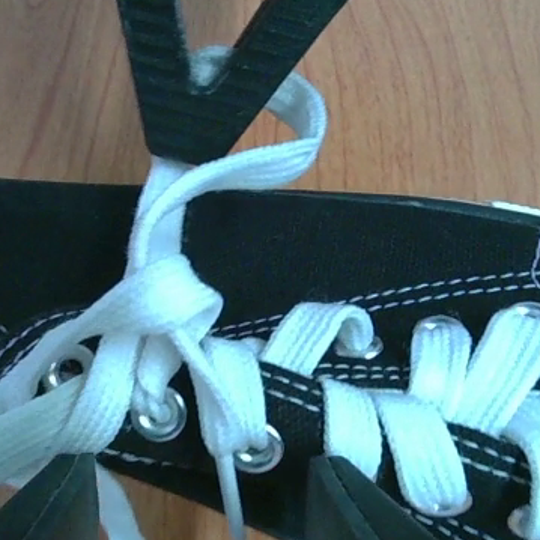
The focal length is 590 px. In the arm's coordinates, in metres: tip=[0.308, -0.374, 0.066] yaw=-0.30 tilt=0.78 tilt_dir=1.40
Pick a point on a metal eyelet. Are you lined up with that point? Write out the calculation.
Metal eyelet: at (155, 429)
Where the gripper would land if it went straight down: (206, 493)
Gap right in the image: about -0.008 m
Gap up in the image: about 0.010 m
Image right, in the arm's axes = (cos(yaw), sin(yaw)) = (cos(-0.30), sin(-0.30)) = (0.955, -0.296)
Image up, in the arm's axes = (-sin(yaw), cos(yaw)) = (0.296, 0.955)
Move = gap right * image right + gap up * image up = -0.008 * (0.955, -0.296) + 0.010 * (0.296, 0.955) = (-0.005, 0.012) m
Target = tip + move = (0.308, -0.374) + (-0.005, 0.012) = (0.303, -0.362) m
Length of the move = sqrt((-0.005)^2 + 0.012^2) = 0.013 m
Lined up (within 0.02 m)? 0.013 < 0.02, so yes
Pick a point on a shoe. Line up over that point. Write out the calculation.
Shoe: at (426, 390)
Where the gripper would land if it went straight down: (206, 493)
Gap right in the image: about 0.037 m
Gap up in the image: about 0.016 m
Image right, in the arm's axes = (cos(yaw), sin(yaw)) = (cos(-0.30), sin(-0.30)) = (0.955, -0.296)
Image up, in the arm's axes = (-sin(yaw), cos(yaw)) = (0.296, 0.955)
Move = gap right * image right + gap up * image up = 0.037 * (0.955, -0.296) + 0.016 * (0.296, 0.955) = (0.040, 0.004) m
Target = tip + move = (0.308, -0.374) + (0.040, 0.004) = (0.348, -0.370) m
Length of the move = sqrt(0.040^2 + 0.004^2) = 0.040 m
Lined up to begin with (within 0.02 m)? 0.040 >= 0.02, so no
